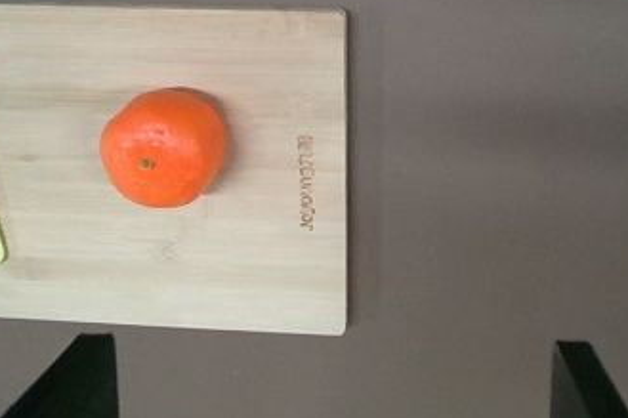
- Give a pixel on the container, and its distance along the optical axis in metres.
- This photo doesn't show any container.
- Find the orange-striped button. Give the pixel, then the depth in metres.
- I'd need a view that shows the orange-striped button, and this one doesn't.
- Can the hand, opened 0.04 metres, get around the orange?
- No.
